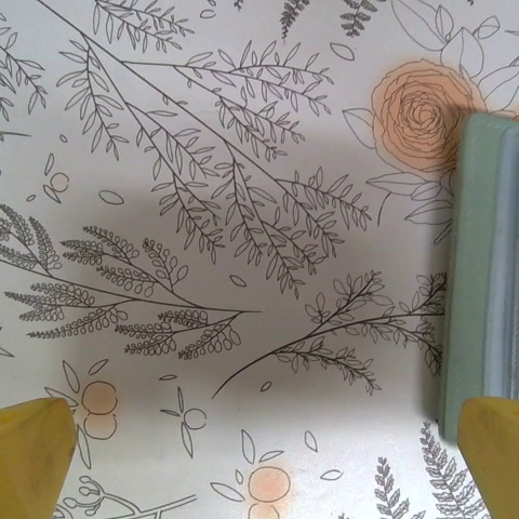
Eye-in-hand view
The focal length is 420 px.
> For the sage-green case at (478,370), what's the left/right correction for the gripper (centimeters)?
Maybe 6.2 cm right.
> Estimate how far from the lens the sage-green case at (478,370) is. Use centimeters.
About 13.0 cm.
